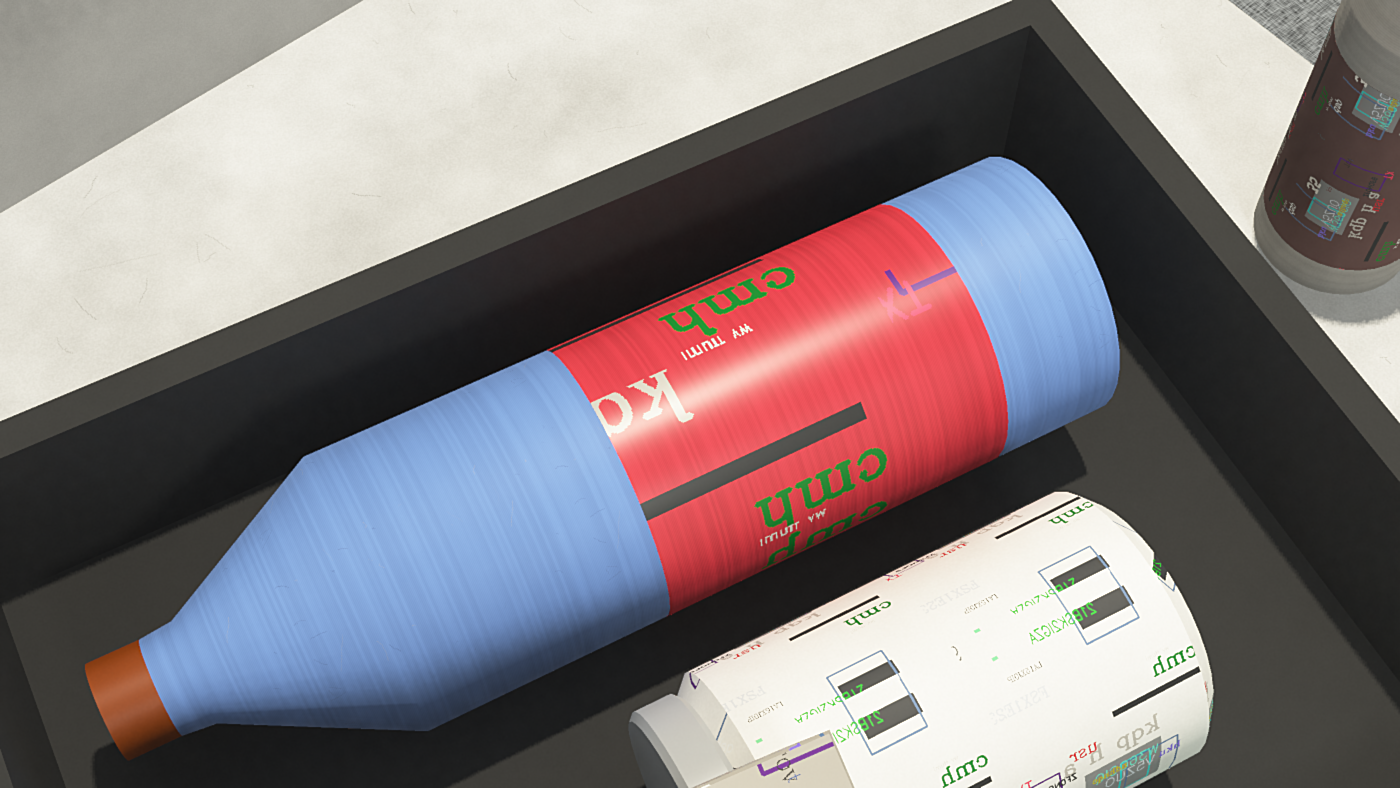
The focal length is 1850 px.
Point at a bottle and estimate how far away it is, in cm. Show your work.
Position in the image: (636, 469)
Edges: (99, 710), (1098, 272)
Size in pixels = √((1098 - 99)² + (710 - 272)²) = 1091 px
True size ≈ 31.2 cm
Depth = focal length · true size / size in pixels = 1850 · 31.2 / 1091 = 52.9 cm
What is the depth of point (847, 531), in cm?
59.7
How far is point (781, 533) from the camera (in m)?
0.539
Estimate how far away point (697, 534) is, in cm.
52.4
